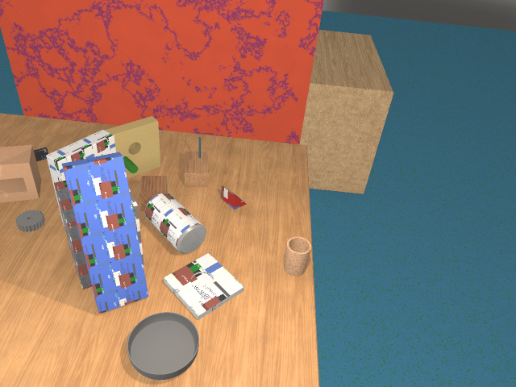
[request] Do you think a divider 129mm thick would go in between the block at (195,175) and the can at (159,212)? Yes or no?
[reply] No
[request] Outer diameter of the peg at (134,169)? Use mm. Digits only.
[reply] 19
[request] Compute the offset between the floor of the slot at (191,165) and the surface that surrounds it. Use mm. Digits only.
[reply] 6
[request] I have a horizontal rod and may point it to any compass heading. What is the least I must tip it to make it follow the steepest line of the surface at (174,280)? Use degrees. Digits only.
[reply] 0
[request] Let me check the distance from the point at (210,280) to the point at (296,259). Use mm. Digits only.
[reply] 157
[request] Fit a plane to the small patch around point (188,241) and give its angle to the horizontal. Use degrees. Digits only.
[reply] 90
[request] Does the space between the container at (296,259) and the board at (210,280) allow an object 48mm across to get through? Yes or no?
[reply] Yes
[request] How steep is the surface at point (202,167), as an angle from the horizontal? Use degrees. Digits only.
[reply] 0
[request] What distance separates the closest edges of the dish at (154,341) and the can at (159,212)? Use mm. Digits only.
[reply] 134
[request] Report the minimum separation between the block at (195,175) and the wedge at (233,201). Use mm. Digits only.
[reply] 48
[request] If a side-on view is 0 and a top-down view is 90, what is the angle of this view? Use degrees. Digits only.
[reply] 39
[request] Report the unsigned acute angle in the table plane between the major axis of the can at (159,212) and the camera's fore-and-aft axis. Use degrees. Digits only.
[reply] 45
